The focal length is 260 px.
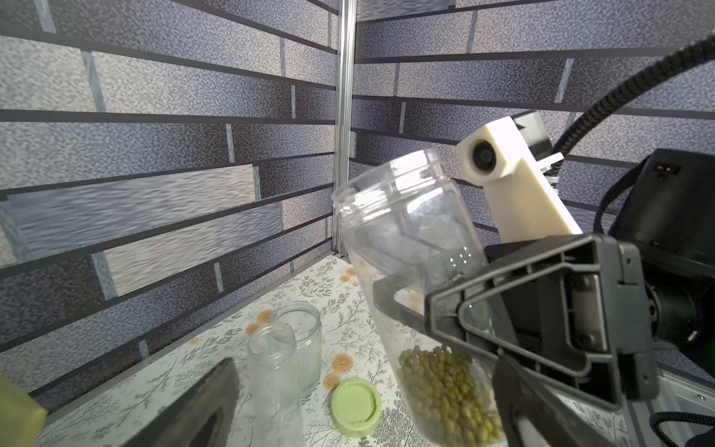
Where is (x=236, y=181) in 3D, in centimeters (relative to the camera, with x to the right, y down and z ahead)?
(-26.2, -8.6, 56.6)

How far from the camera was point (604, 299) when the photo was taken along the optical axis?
123 mm

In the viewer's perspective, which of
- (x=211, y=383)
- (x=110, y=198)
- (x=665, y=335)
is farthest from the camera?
(x=110, y=198)

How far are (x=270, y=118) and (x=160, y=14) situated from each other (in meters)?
0.233

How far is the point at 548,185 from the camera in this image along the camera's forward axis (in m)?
0.143

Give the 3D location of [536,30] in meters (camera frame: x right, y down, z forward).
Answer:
(0.336, -0.339, 0.475)

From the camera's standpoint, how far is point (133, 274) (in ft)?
1.482

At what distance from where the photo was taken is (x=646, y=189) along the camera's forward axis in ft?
0.547

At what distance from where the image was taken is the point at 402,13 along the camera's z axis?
0.604 meters

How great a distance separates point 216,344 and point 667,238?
61.6cm

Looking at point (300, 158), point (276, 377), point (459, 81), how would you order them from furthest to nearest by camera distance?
point (300, 158) > point (459, 81) > point (276, 377)

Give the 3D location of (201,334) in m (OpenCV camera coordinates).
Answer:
(-0.309, 0.207, 0.525)

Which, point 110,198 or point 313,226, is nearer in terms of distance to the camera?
point 110,198

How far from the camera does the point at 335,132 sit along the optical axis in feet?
2.552

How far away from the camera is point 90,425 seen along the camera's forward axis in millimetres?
374

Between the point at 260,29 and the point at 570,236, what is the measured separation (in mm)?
623

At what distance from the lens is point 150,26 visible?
39.1cm

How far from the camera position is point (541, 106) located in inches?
19.72

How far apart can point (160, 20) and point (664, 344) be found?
2.128ft

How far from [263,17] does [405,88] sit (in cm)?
34.2

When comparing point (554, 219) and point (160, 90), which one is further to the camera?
point (160, 90)

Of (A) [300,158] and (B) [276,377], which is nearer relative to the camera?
(B) [276,377]

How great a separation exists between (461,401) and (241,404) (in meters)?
0.409
